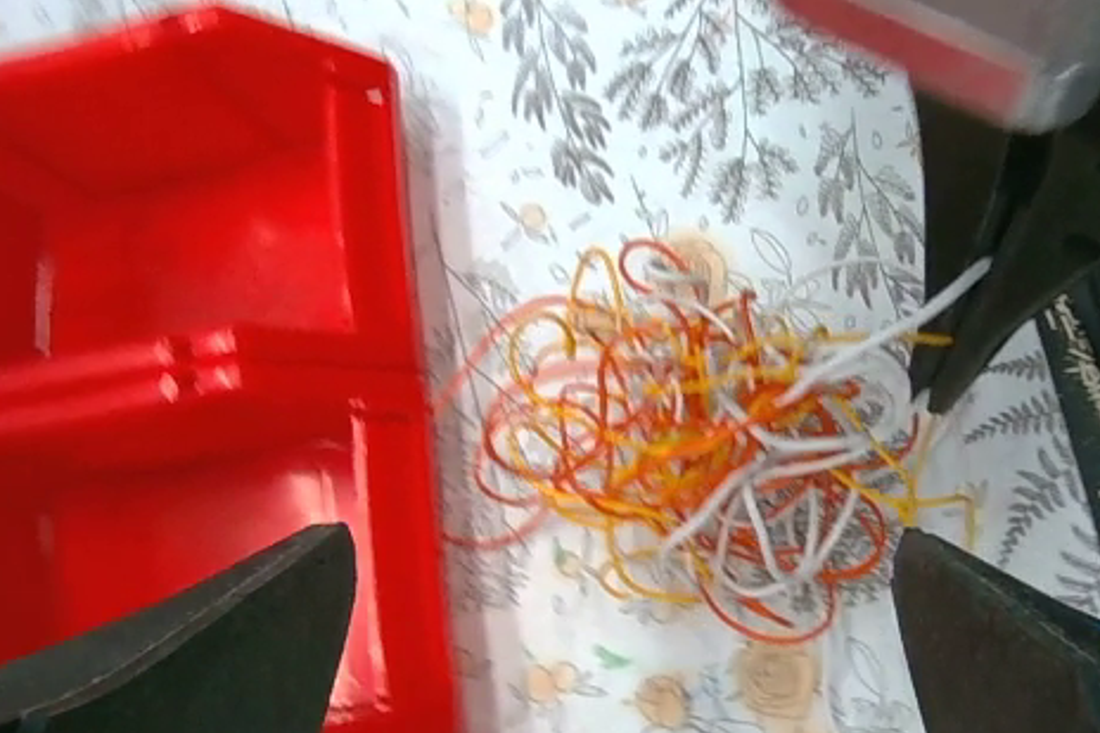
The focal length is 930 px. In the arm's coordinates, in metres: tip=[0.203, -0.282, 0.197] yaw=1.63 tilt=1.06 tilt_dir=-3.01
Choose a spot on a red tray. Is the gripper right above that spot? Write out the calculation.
Red tray: pixel (131, 195)
Going straight down, the gripper lands at: (696, 585)
Gap right in the picture ≈ -0.230 m
Gap up in the picture ≈ 0.155 m
Picture right, in the arm's axes = (cos(yaw), sin(yaw)) = (cos(1.63), sin(1.63)) = (-0.059, 0.998)
Picture up, in the arm's axes = (-sin(yaw), cos(yaw)) = (-0.998, -0.059)
Move = gap right * picture right + gap up * picture up = -0.230 * (-0.059, 0.998) + 0.155 * (-0.998, -0.059) = (-0.141, -0.239) m
New position = tip + move = (0.203, -0.282) + (-0.141, -0.239) = (0.062, -0.521) m
Distance to move = sqrt((-0.141)^2 + (-0.239)^2) = 0.277 m
Lined up (within 0.02 m)? 0.277 >= 0.02, so no
